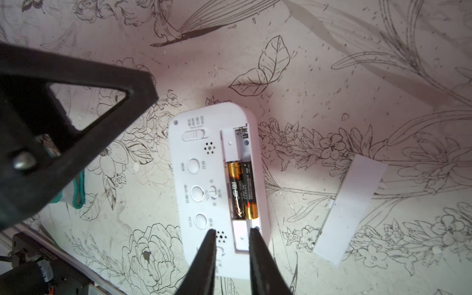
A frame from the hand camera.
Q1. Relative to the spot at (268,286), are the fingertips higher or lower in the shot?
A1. Higher.

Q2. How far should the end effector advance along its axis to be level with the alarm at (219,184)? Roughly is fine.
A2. 5 centimeters.

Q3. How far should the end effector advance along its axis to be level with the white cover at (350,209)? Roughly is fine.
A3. 5 centimeters.

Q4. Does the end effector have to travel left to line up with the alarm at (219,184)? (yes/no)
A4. Yes.

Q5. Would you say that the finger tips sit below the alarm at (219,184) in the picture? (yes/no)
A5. Yes.

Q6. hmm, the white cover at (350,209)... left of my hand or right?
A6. Right.

